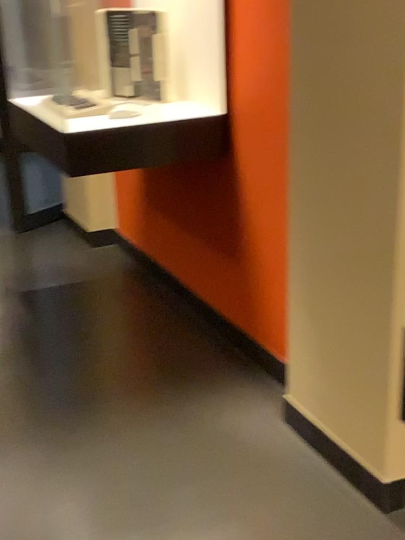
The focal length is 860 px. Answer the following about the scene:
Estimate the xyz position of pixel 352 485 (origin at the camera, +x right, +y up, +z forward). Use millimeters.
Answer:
(420, -604, 2405)

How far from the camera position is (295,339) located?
2.45 metres

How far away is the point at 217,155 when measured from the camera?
3121 mm

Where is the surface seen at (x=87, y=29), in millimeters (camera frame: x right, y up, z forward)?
(-470, 981, 3554)

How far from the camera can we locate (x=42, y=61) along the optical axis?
4.68m

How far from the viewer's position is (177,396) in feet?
9.73

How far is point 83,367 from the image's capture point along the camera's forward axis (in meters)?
3.22

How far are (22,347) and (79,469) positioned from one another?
0.98 metres

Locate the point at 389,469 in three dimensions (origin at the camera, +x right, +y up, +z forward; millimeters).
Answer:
(498, -533, 2298)

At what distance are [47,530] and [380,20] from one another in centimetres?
152

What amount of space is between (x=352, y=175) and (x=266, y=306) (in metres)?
0.81

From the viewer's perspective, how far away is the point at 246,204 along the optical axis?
2.92 metres

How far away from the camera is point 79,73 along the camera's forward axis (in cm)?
367

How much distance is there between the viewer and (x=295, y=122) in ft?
7.44

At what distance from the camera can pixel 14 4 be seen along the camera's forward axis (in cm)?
468
